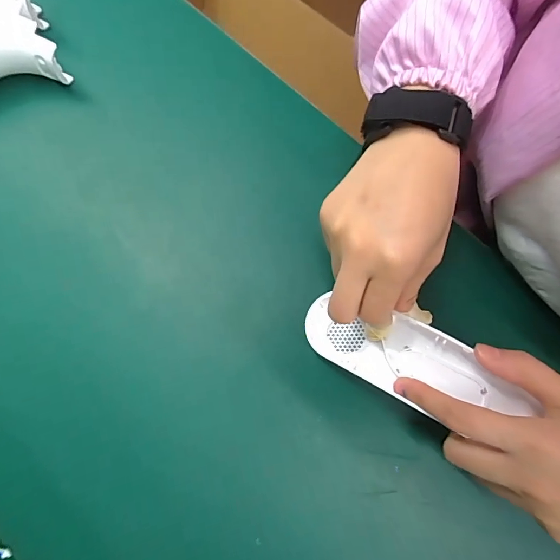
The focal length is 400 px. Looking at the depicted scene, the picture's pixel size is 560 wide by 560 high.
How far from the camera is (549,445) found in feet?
0.667

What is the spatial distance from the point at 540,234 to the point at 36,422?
1.300 feet

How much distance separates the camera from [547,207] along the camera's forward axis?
24.1cm

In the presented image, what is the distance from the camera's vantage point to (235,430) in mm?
489

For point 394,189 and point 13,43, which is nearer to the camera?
point 394,189

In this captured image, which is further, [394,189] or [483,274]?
[483,274]

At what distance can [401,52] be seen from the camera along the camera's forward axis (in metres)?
0.245

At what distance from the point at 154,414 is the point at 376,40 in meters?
0.373

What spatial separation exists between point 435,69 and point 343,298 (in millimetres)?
147

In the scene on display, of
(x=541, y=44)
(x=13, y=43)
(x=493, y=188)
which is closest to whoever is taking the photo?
(x=541, y=44)

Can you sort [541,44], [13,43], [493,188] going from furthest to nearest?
[13,43] > [493,188] > [541,44]

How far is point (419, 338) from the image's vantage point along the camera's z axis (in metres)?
0.274

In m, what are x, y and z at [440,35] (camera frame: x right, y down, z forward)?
(0.094, -0.143, 0.232)

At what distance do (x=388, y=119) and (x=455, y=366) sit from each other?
0.166 meters

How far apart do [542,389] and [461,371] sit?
0.048 meters

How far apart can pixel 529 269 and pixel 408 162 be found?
0.450 feet

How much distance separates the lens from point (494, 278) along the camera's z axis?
319 mm

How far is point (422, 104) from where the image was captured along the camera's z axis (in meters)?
0.229

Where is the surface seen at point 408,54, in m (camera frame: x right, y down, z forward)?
(0.078, -0.137, 0.241)

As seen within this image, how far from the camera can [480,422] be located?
0.222 m

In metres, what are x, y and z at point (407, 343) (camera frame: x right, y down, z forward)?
(0.089, 0.045, 0.279)

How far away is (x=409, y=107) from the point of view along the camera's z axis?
0.230m

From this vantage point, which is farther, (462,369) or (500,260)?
(500,260)
